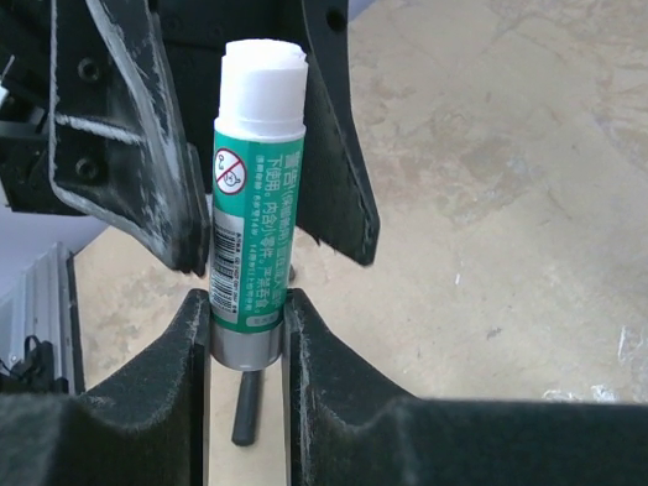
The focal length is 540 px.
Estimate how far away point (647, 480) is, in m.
0.031
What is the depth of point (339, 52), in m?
0.162
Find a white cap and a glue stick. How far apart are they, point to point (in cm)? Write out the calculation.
White cap: pixel (265, 62), depth ≈ 10.2 cm
Glue stick: pixel (257, 151), depth ≈ 10.8 cm
Offset in the image plane ≈ 1.6 cm
Depth offset = 10.8 - 10.2 = 0.6 cm
Straight-line distance = √(offset in the image plane² + depth offset²) = √(1.6² + 0.6²) = 1.7 cm
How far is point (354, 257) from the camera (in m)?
0.137
